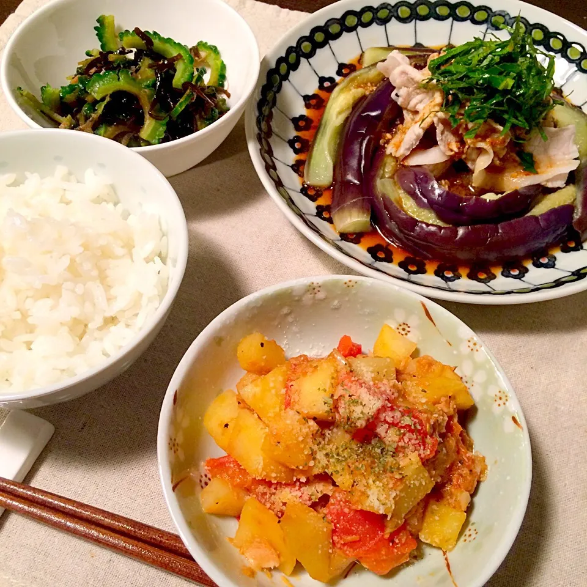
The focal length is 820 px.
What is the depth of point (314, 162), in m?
0.418
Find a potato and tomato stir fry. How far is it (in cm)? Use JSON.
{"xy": [342, 457], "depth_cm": 29.2}
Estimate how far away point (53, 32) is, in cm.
41.8
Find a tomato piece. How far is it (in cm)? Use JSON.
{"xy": [353, 526], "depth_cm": 29.1}
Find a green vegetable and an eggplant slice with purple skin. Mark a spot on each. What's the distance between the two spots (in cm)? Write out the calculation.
Green vegetable: at (496, 82), depth ≈ 37.7 cm
Eggplant slice with purple skin: at (462, 236), depth ≈ 37.5 cm
Gap across the image ≈ 7.2 cm
Depth gap = 37.7 - 37.5 = 0.2 cm
Straight-line distance = sqrt(gap across the image^2 + depth gap^2) = sqrt(7.2^2 + 0.2^2) = 7.2 cm
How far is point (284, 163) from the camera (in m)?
0.414
